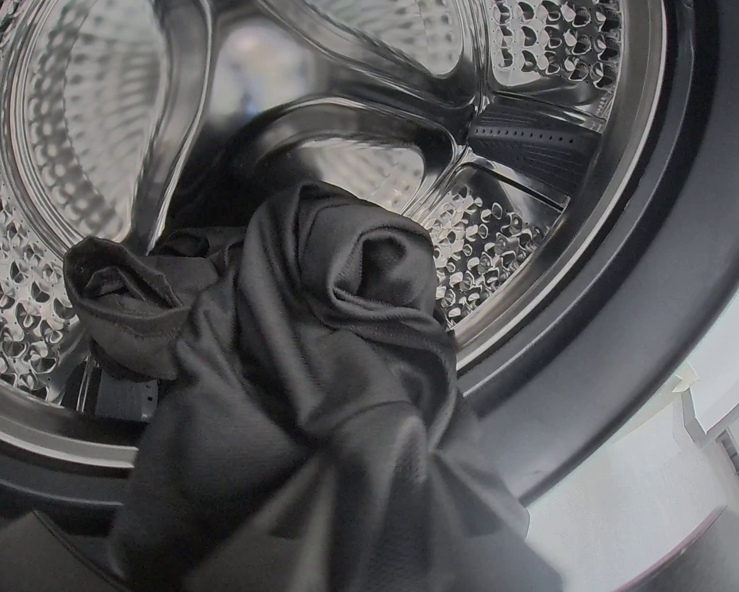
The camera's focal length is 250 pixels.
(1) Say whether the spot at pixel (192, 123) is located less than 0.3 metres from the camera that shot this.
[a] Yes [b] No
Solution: [a] Yes
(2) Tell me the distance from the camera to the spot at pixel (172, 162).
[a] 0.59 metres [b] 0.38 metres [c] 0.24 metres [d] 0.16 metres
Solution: [d] 0.16 metres
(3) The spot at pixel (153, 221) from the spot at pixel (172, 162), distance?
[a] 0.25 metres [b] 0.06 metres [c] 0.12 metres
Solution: [b] 0.06 metres
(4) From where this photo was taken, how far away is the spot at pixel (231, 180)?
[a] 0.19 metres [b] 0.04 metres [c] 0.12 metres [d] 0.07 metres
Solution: [a] 0.19 metres
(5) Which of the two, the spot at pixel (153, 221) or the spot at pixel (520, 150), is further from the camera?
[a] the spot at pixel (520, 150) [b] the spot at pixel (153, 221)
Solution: [a] the spot at pixel (520, 150)
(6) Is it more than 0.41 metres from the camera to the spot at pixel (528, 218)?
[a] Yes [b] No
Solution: [b] No
